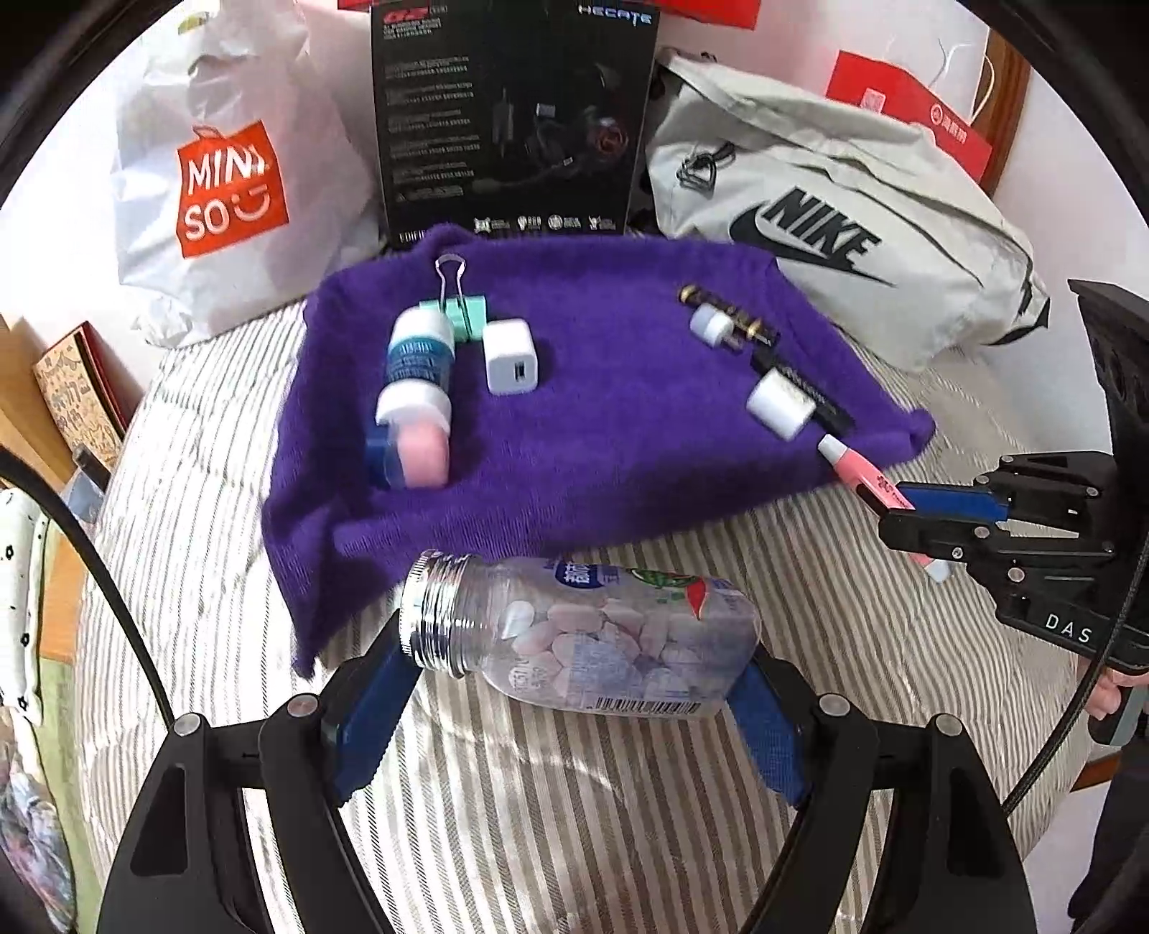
In a depth map coloured red for near and blue for far, would the bottle seen at (560, 634) be bluer than the white charger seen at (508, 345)?
(A) no
(B) yes
(A) no

Calling sorted(objects, key=lambda o: o.y) on pixel coordinates with y pointing down, which is first, the white charger or the bottle seen at (560, 634)?
(A) the bottle
(B) the white charger
(B) the white charger

Advising a photographer using on-camera flash on two matching objects: which risks being underexposed, the white charger or the bottle seen at (560, 634)?
(A) the white charger
(B) the bottle
(A) the white charger

